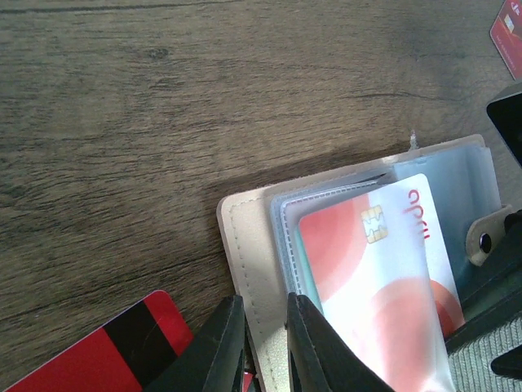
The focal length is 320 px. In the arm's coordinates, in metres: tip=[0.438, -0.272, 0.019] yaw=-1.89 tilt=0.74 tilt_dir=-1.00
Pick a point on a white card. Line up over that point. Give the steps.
White card: at (383, 270)
Going straight down, the gripper lands at: (261, 313)
Offset right in the image ≈ 0.041 m
Offset up in the image ≈ 0.011 m
Image right, in the arm's axes = (cos(yaw), sin(yaw)) = (cos(-1.89), sin(-1.89)) = (-0.314, -0.949)
Image up, in the arm's axes = (-sin(yaw), cos(yaw)) = (0.949, -0.314)
Move = offset right · image right + offset up · image up = 0.041 · (-0.314, -0.949) + 0.011 · (0.949, -0.314) = (-0.002, -0.042) m
Goal = tip + move = (0.438, -0.272) + (-0.002, -0.042) = (0.436, -0.314) m
Distance to move = √((-0.002)² + (-0.042)²) = 0.042 m
Lined up before moving (within 0.02 m)? 0.042 ≥ 0.02, so no
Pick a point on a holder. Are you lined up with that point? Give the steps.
Holder: at (245, 237)
Going straight down, the gripper lands at: (261, 313)
Offset right in the image ≈ -0.005 m
Offset up in the image ≈ 0.022 m
Image right, in the arm's axes = (cos(yaw), sin(yaw)) = (cos(-1.89), sin(-1.89)) = (-0.314, -0.949)
Image up, in the arm's axes = (-sin(yaw), cos(yaw)) = (0.949, -0.314)
Move = offset right · image right + offset up · image up = -0.005 · (-0.314, -0.949) + 0.022 · (0.949, -0.314) = (0.022, -0.002) m
Goal = tip + move = (0.438, -0.272) + (0.022, -0.002) = (0.460, -0.274) m
Distance to move = √(0.022² + (-0.002)²) = 0.022 m
Lined up (within 0.02 m)? 0.022 ≥ 0.02, so no
